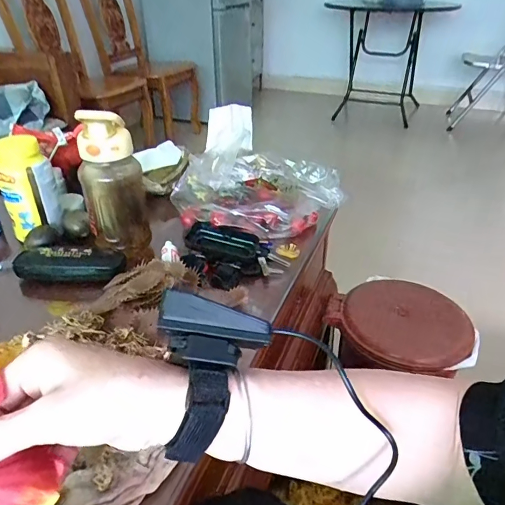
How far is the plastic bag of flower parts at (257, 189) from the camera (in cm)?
75.6
